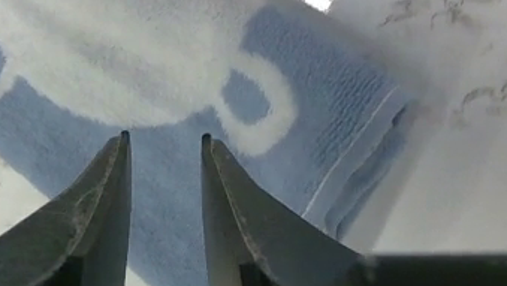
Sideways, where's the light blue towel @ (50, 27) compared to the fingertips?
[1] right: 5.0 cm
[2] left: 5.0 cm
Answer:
2
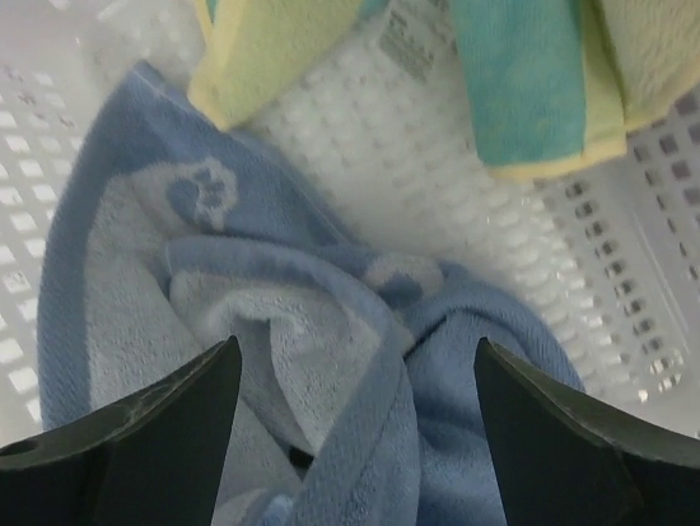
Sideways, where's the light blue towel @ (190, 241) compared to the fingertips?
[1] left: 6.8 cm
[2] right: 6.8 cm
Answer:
1
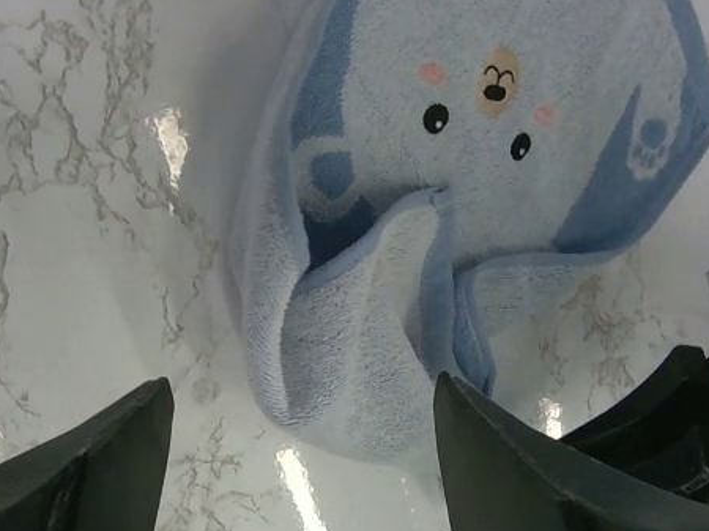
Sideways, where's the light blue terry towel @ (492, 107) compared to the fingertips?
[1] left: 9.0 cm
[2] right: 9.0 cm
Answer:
2
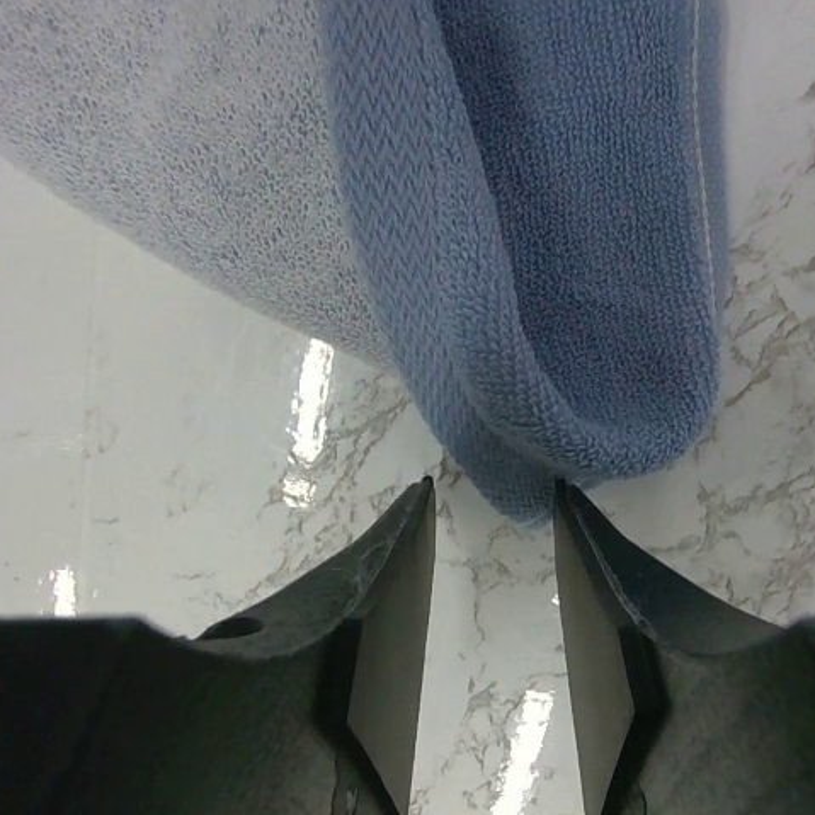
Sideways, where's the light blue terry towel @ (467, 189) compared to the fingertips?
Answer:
left: 0.4 cm
